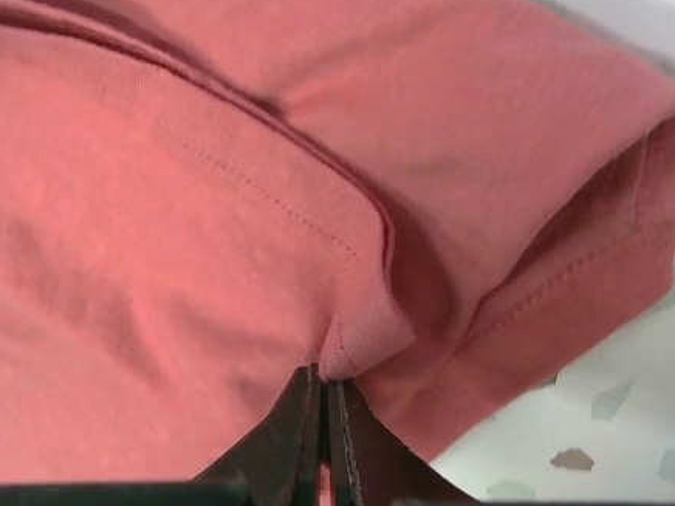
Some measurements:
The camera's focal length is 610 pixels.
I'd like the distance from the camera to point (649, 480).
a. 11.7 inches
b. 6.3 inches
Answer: b
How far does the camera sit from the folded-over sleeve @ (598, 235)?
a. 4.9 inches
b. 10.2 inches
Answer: a
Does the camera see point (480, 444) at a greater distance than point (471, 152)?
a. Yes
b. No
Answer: a
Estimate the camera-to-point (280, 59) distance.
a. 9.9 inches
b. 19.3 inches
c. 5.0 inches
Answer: c
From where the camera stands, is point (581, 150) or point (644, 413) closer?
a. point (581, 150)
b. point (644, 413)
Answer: a
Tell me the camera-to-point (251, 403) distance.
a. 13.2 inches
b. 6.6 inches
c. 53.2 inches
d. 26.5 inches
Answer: b
